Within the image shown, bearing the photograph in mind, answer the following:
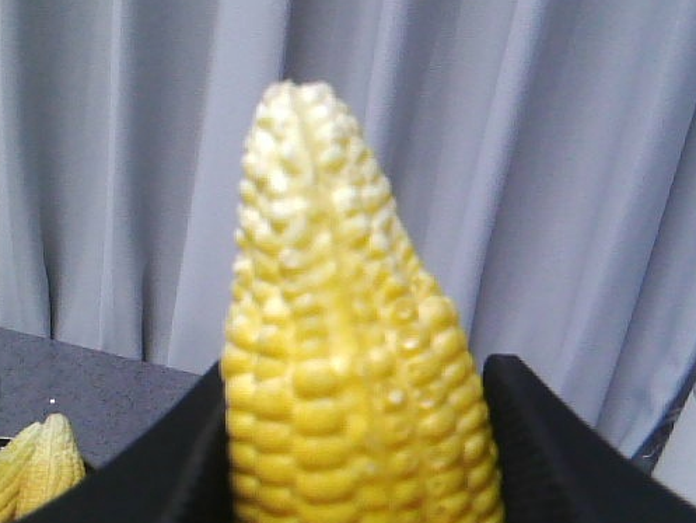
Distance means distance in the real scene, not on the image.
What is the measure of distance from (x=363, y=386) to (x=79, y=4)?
0.706 m

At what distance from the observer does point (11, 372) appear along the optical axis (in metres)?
0.816

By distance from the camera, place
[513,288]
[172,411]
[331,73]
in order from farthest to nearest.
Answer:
[513,288] → [331,73] → [172,411]

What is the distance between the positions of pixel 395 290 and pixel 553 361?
2.377ft

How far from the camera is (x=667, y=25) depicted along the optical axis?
23.94 inches

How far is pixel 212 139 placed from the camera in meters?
0.715

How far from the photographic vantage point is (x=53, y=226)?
31.90 inches

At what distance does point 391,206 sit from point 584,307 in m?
0.686

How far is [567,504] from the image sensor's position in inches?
2.98

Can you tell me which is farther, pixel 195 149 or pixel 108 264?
pixel 108 264

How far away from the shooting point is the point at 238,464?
0.298 ft

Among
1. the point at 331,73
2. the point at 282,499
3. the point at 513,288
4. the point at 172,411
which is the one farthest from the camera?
the point at 513,288

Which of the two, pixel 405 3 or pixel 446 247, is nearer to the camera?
pixel 405 3

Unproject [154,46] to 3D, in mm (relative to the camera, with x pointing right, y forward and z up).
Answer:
(-193, 698, 215)

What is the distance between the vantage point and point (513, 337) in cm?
78.3

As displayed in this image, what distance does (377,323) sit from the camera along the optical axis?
9.0cm

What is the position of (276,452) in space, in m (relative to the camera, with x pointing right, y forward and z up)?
(-0.009, 0.086, -0.023)

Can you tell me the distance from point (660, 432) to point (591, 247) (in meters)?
0.207

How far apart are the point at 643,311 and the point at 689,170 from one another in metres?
0.159

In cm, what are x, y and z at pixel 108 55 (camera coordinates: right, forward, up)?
(-24.1, 70.7, 20.9)

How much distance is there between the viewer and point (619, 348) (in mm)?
764

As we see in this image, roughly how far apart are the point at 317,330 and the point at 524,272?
0.683m
